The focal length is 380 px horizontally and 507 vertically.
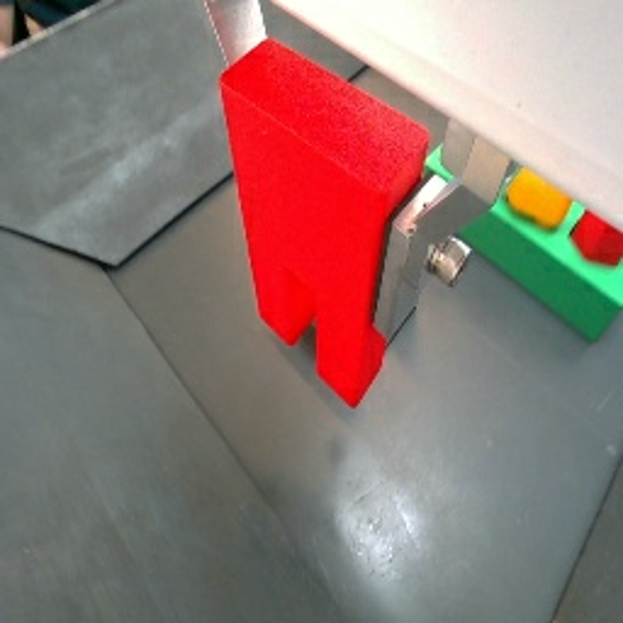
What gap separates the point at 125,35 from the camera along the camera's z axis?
18.83 inches

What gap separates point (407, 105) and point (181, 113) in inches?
13.42

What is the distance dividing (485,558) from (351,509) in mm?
112

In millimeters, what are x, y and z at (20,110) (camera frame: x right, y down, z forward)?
(-323, -171, 428)

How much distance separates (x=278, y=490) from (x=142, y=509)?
12.2 cm

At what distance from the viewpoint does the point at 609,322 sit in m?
0.370

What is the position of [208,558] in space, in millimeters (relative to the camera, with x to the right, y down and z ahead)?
(-67, 129, 262)

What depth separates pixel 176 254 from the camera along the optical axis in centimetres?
47.9

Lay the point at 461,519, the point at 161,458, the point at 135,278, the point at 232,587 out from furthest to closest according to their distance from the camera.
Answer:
the point at 135,278, the point at 461,519, the point at 161,458, the point at 232,587

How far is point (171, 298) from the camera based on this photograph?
0.448 meters

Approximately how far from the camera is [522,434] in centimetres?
35.4

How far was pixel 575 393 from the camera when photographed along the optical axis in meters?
0.368

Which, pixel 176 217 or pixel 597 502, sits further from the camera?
pixel 176 217

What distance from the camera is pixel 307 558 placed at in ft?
1.040

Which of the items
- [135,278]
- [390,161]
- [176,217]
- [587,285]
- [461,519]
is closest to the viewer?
[390,161]

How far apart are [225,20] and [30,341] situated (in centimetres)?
29.3

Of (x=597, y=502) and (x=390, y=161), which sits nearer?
(x=390, y=161)

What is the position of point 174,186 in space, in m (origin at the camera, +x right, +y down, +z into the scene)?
(-0.172, -0.124, 0.498)

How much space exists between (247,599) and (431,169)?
385 millimetres

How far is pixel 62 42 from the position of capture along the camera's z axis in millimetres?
449

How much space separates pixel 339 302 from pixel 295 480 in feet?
0.765

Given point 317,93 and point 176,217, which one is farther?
point 176,217

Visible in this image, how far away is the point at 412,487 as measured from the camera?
338 mm
